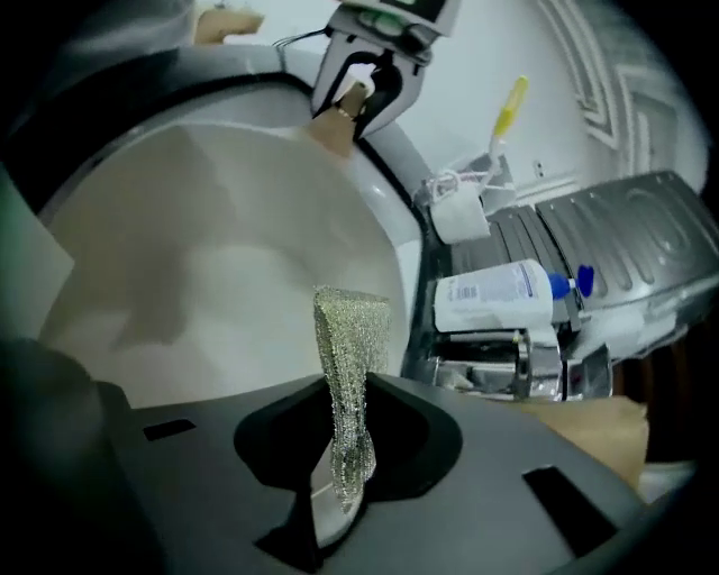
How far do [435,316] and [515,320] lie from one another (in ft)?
0.32

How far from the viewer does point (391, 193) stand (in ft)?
0.77

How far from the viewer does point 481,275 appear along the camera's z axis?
19.5 cm

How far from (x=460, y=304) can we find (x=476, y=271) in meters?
0.06

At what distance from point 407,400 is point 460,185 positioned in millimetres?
326

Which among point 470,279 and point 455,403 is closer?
point 455,403

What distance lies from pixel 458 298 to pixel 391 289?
9.1 cm

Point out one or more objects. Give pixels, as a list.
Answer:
- silvery mesh scrubber (347, 372)

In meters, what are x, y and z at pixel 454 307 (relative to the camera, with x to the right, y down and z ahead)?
(0.121, 0.026, 0.195)

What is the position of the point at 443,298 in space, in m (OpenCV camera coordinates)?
(0.114, 0.016, 0.212)

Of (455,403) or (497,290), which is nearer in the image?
(455,403)

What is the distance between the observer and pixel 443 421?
0.149ft

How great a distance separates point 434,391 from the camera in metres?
0.07

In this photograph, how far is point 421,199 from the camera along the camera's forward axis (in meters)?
0.26

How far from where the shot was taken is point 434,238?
26.9cm

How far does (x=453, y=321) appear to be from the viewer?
19.7cm

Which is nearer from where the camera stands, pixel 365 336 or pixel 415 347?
pixel 365 336

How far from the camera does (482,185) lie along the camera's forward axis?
0.21 meters
